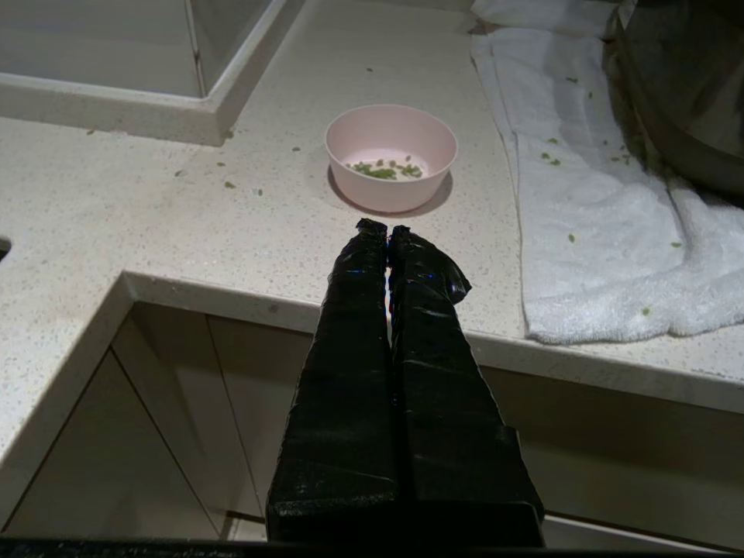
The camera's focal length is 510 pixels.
Can you estimate how wide the small pink bowl @ (380, 132) actually is? No need to be exact. Write numbers in words.

Twelve centimetres

